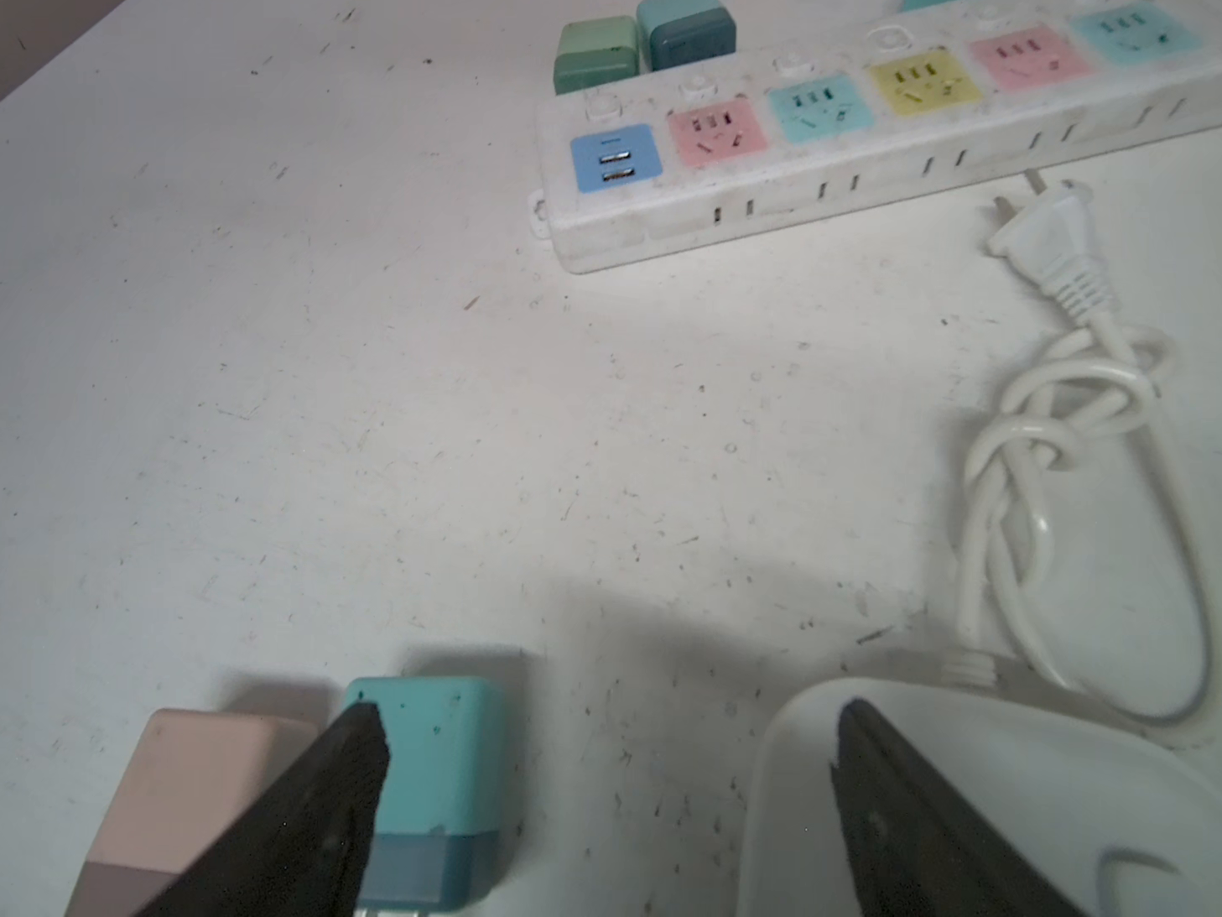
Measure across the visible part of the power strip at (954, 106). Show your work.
Actual size: about 8.1 cm
Endpoints: (931, 6), (972, 184)
Size in the image = sqrt((972 - 931)^2 + (184 - 6)^2) = 183 px
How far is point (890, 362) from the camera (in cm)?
20.2
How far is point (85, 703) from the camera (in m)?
0.184
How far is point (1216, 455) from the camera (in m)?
0.171
